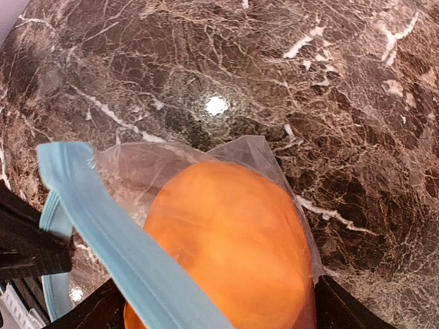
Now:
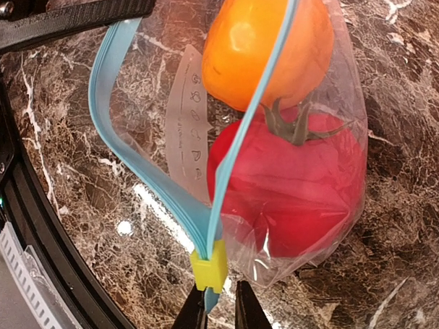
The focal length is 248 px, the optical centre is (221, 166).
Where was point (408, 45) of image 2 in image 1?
[408, 96]
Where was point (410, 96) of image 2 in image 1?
[404, 170]
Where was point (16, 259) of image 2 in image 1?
[23, 318]
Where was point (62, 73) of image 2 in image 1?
[26, 140]
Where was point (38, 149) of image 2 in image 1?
hidden
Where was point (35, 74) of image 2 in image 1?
[3, 136]
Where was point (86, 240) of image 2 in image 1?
hidden
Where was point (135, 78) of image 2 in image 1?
hidden
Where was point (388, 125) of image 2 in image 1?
[372, 211]
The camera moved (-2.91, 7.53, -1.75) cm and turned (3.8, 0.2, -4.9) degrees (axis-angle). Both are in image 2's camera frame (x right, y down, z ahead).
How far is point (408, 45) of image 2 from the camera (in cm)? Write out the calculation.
Same point in image 1: (408, 96)
Lens distortion: too large to triangulate
Depth ≈ 15.2 cm
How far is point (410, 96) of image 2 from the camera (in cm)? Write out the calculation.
Same point in image 1: (404, 170)
Lens distortion: too large to triangulate
Depth ≈ 14.7 cm
